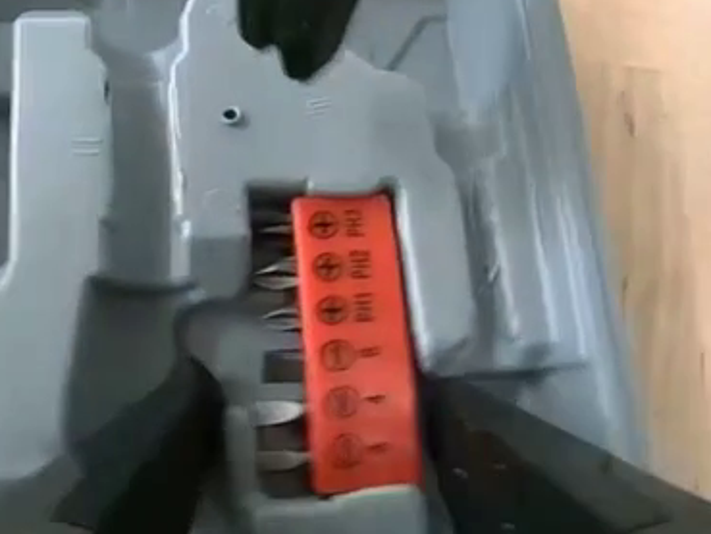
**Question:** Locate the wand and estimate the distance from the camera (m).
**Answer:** Not found

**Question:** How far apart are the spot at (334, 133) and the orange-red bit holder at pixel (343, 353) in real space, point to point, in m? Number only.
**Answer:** 0.035

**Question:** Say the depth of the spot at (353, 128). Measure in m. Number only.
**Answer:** 0.101

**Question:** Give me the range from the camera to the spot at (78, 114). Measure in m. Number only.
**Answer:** 0.088

